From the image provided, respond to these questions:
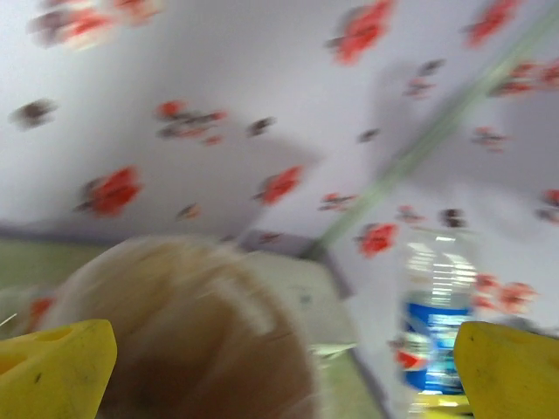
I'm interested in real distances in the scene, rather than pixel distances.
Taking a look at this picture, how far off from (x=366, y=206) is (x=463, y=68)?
15.44 inches

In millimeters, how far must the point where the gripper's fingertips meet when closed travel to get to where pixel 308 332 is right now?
622

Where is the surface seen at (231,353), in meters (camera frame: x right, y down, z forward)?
(-0.056, 0.166, 0.393)

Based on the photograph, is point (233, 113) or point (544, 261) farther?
point (544, 261)

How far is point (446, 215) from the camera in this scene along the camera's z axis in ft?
2.610

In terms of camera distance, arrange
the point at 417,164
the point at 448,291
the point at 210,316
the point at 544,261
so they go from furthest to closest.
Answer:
the point at 417,164 → the point at 544,261 → the point at 210,316 → the point at 448,291

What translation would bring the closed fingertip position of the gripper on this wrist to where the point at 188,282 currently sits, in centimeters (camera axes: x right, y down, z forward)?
(-9.3, 4.4, 25.2)

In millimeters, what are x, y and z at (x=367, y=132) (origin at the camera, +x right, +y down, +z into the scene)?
(192, -169, 750)

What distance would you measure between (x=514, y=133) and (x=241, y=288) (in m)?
0.691

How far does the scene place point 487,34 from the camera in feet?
2.234

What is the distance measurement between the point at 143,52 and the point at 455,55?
59.5 centimetres

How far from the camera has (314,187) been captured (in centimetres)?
81.8

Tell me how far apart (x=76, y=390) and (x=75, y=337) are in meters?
0.013

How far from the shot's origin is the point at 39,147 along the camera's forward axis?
18.64 inches

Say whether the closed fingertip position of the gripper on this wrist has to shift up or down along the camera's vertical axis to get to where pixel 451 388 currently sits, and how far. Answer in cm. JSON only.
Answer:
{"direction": "down", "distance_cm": 12.4}

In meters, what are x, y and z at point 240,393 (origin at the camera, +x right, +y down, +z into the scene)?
(-0.043, 0.202, 0.375)

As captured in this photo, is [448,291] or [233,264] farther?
[233,264]

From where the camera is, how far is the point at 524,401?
6.8cm

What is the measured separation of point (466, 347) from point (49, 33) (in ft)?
1.605

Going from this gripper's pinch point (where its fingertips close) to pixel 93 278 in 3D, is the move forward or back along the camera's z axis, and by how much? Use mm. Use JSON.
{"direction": "forward", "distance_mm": 155}

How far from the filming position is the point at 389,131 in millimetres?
779

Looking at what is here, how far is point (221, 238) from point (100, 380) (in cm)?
72.5

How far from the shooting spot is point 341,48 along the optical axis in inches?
22.24

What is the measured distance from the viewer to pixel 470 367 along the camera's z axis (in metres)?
0.087

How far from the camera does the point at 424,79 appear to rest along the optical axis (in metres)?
0.701

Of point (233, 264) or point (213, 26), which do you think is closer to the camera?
point (233, 264)

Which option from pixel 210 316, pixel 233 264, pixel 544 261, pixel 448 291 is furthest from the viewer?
pixel 544 261
